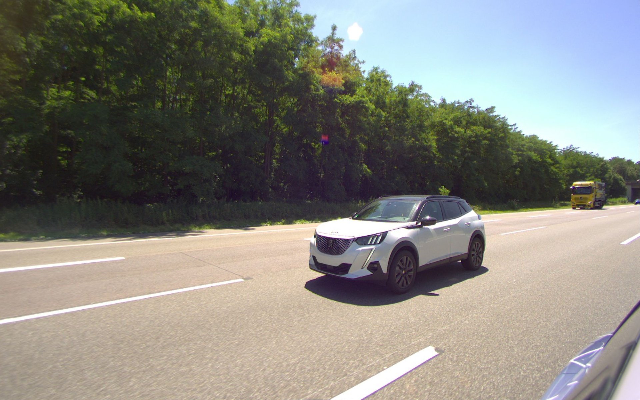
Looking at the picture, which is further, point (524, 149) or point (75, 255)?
point (524, 149)

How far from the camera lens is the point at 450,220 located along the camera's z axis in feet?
20.6

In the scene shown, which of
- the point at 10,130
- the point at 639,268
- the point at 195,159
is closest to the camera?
the point at 639,268

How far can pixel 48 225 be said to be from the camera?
13980mm

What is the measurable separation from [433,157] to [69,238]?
113ft

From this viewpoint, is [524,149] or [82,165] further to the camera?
[524,149]

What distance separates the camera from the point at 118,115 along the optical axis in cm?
1868

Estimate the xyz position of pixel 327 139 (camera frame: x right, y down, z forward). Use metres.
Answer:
(0.93, -4.35, 26.49)

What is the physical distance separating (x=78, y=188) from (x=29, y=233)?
8.23 m

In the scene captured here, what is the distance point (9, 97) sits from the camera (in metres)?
15.4

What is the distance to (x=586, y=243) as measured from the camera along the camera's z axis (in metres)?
10.5

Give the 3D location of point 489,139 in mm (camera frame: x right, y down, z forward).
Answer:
(22217, -6957, 42406)

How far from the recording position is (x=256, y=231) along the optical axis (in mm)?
14141

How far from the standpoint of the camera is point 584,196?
47.5 metres

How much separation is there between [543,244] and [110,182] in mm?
18629

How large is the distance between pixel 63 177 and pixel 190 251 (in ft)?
53.0

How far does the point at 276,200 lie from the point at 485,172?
36.5 metres

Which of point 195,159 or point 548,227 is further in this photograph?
point 195,159

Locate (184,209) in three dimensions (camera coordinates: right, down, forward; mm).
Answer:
(-7151, 680, 18064)

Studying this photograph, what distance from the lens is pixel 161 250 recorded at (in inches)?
368

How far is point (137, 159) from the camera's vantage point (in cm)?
2125

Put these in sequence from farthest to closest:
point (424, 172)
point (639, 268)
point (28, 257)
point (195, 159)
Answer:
1. point (424, 172)
2. point (195, 159)
3. point (28, 257)
4. point (639, 268)

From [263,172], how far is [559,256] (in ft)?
64.4
